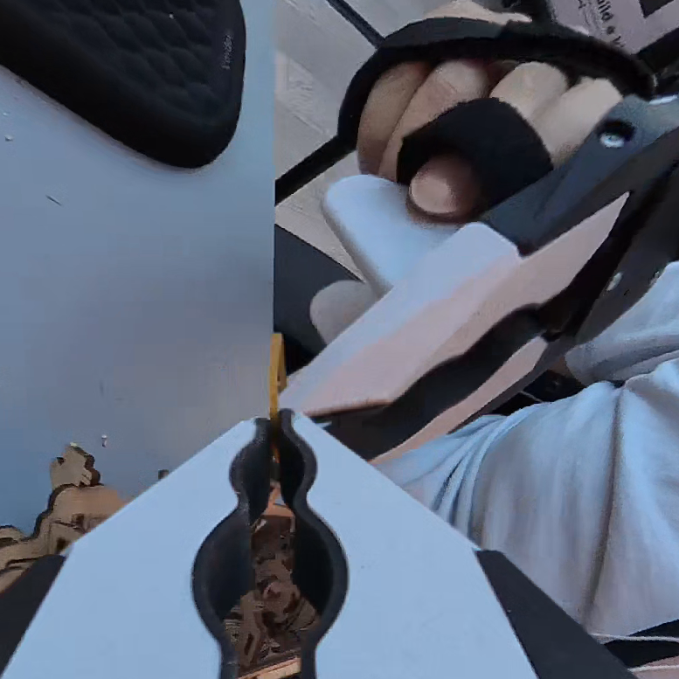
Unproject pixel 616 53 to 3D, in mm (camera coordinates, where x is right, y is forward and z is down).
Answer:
(77, 228, -75)

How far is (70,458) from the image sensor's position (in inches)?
7.35

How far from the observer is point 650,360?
1.361 ft

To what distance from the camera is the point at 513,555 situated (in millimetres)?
343

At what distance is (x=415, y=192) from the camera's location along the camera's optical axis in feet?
0.647

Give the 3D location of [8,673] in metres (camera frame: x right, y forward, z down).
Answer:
(-0.037, 0.069, 0.037)

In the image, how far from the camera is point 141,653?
0.073m

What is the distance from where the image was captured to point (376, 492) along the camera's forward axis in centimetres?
10.6

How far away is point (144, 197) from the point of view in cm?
30.4

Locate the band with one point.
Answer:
[275, 384]

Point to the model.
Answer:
(32, 540)

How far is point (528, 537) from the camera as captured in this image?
345mm
